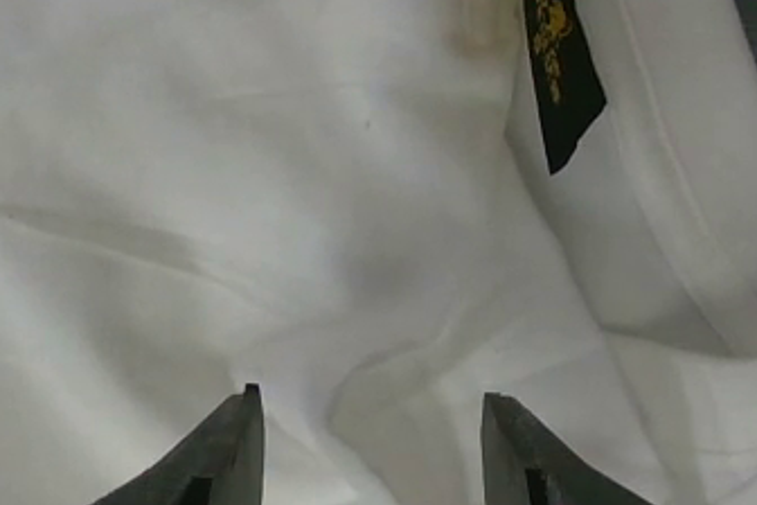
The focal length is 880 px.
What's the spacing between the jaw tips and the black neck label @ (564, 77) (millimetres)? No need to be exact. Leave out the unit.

65

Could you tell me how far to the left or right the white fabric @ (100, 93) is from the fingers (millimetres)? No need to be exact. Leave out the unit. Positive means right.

-53

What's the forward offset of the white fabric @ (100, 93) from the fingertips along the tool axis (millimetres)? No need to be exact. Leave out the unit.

60

